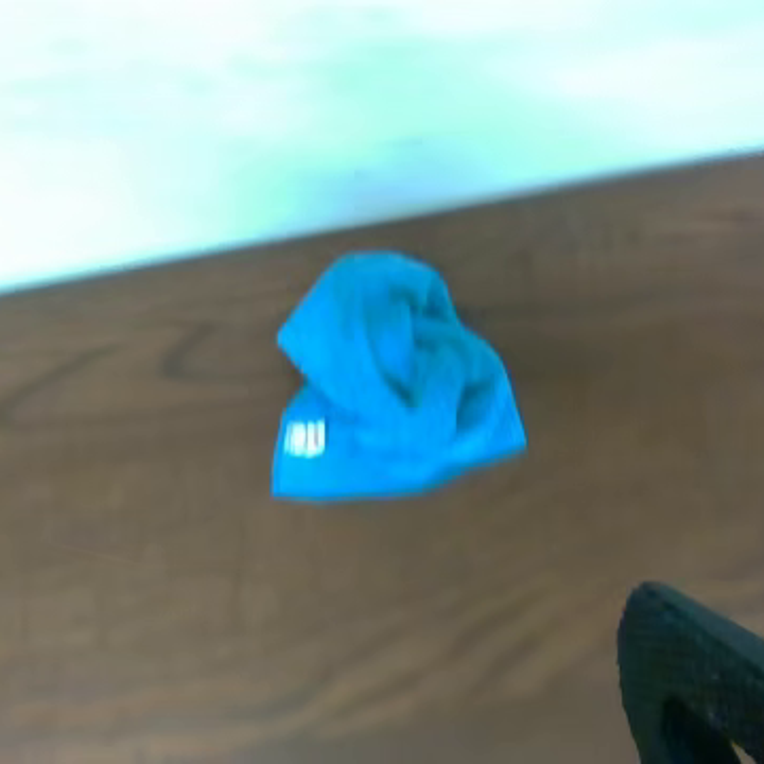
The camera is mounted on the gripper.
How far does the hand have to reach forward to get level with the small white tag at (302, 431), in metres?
0.341
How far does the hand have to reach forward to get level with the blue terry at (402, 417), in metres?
0.308
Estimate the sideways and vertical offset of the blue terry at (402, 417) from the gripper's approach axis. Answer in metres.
0.073 to the right, 0.128 down
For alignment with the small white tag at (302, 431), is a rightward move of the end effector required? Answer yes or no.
yes
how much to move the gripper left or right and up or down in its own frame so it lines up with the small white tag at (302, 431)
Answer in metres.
0.013 to the right, 0.157 down
